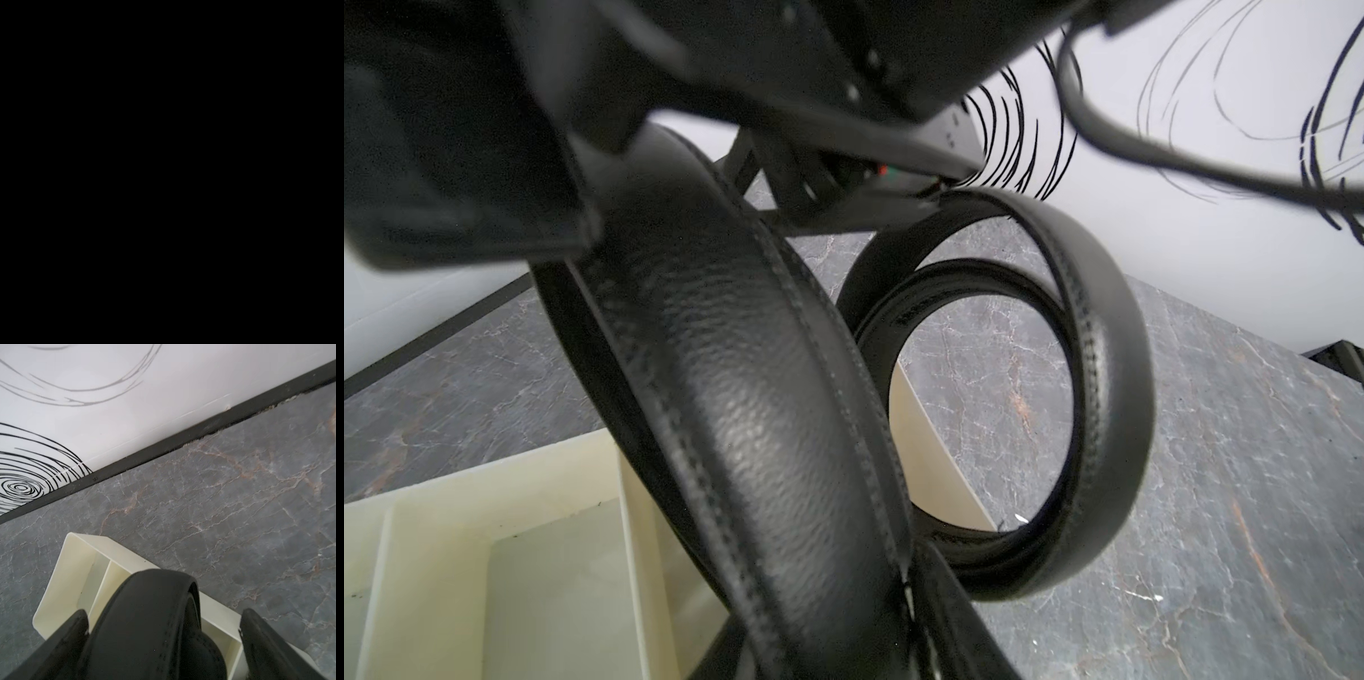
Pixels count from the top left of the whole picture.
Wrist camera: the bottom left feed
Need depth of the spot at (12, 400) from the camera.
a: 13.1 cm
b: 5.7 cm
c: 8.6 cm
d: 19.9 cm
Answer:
d: 19.9 cm
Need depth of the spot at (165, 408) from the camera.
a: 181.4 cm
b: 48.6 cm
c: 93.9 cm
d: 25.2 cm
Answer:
d: 25.2 cm
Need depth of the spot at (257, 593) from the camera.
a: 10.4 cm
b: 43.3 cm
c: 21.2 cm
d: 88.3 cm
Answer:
c: 21.2 cm
